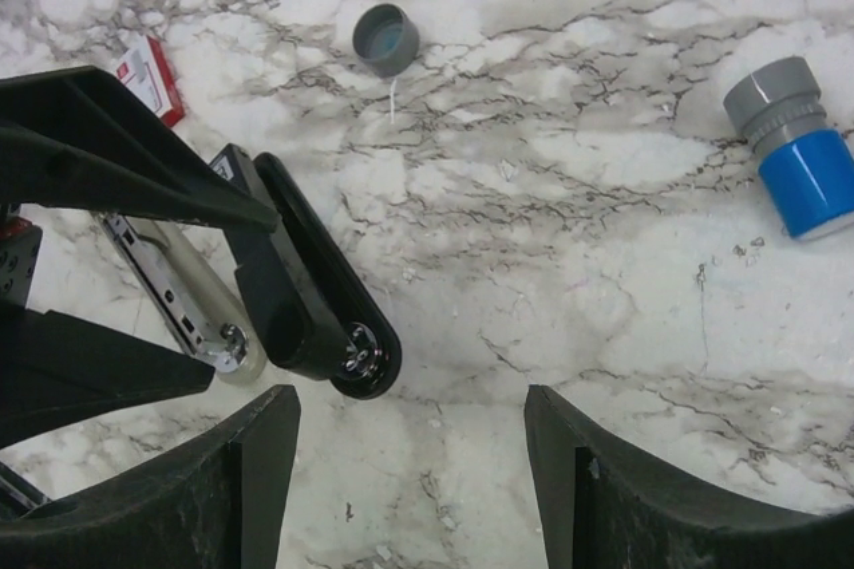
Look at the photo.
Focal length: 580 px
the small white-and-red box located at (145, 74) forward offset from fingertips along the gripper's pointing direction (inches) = 11.5
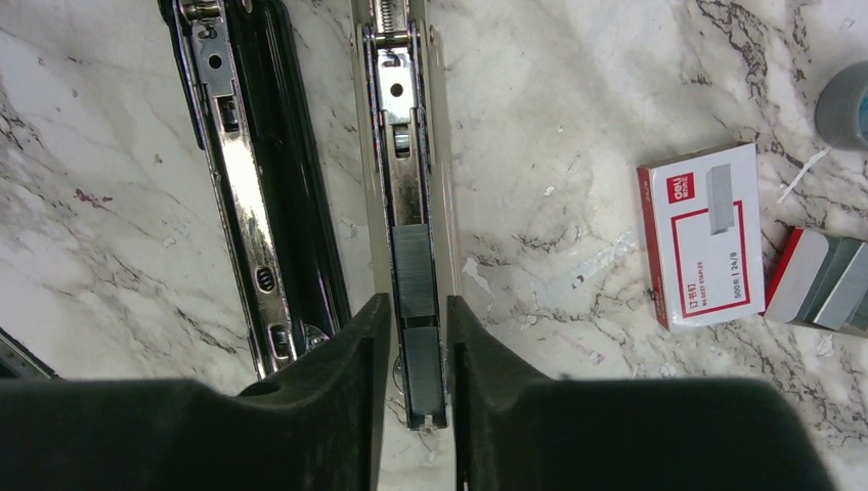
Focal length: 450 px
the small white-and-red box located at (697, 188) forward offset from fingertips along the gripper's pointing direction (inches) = 1.6
